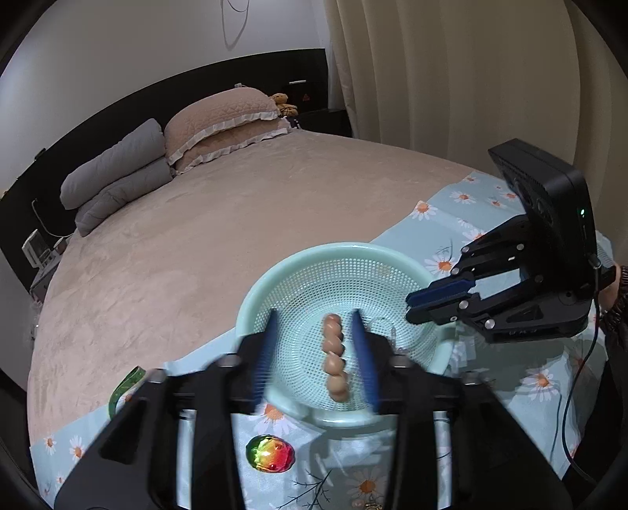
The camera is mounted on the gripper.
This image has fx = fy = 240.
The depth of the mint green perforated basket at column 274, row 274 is 271 millimetres.
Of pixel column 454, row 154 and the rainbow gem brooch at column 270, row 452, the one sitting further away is pixel column 454, row 154.
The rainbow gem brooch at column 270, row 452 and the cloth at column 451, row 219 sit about 448 millimetres from each other.
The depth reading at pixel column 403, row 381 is 74 millimetres.
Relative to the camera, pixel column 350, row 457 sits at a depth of 170 millimetres.
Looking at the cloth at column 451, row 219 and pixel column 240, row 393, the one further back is the cloth at column 451, row 219.
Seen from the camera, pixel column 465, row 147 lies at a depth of 955 millimetres.
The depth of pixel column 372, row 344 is 98 millimetres.
